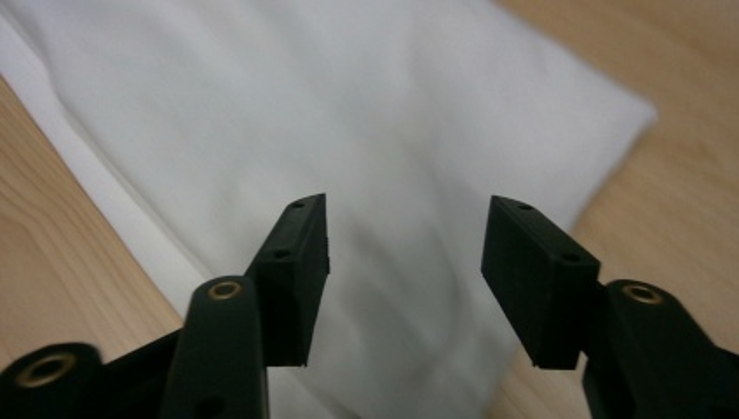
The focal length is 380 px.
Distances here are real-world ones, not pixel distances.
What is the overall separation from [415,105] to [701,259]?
12.1cm

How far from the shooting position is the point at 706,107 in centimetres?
16.5

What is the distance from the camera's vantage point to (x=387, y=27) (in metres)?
0.181

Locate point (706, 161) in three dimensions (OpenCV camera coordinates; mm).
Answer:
(138, -19, 154)

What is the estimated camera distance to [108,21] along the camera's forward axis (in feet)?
0.580

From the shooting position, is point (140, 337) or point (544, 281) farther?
point (140, 337)

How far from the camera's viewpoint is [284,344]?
0.075 meters

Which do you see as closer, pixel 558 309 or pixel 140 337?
pixel 558 309

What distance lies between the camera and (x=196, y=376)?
49 mm

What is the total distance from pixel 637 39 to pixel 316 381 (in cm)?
20.9

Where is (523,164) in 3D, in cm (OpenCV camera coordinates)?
(6.2, -1.8, 15.1)

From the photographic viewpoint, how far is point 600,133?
0.519 feet

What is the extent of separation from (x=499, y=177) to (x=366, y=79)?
0.231ft

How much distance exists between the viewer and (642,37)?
0.182 metres

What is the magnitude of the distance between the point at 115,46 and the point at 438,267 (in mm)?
172

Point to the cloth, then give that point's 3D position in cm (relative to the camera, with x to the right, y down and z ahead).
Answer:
(305, 105), at (-2.6, -4.3, 15.8)

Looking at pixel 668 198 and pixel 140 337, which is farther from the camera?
pixel 668 198

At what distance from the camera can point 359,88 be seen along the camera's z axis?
0.536 ft
